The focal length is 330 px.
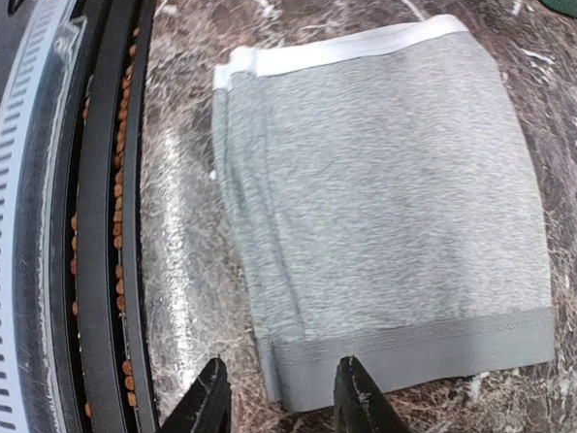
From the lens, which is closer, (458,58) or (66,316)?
(66,316)

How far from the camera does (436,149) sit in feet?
0.577

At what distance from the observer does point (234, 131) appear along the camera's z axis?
17.9 centimetres

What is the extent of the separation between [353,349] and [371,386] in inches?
2.98

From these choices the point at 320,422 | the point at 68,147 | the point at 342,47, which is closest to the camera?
the point at 320,422

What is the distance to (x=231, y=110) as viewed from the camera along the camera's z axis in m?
0.182

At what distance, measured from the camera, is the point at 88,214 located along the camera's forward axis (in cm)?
16.4

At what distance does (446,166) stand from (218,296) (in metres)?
0.142

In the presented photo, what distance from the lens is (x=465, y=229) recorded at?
0.544ft

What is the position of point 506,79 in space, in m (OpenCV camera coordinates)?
(0.167, -0.105, 0.202)

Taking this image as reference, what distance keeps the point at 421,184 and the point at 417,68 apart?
8.1 centimetres

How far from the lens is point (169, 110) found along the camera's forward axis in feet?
0.596

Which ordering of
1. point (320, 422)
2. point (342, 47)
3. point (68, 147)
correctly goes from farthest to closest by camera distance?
point (342, 47), point (68, 147), point (320, 422)

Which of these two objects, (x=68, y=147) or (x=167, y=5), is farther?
(x=167, y=5)

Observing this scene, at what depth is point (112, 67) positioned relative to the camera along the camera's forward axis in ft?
0.621

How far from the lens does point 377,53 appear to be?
0.649 ft

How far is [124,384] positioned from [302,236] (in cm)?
12.2

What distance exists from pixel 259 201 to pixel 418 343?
11.0 centimetres

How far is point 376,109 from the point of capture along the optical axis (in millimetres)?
186

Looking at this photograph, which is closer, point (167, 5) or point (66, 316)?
point (66, 316)

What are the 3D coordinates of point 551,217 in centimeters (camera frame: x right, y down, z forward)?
(17.6, 0.0, 17.4)

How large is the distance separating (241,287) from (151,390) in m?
0.072

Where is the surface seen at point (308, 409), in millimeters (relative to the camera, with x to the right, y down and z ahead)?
(9, 84, 129)
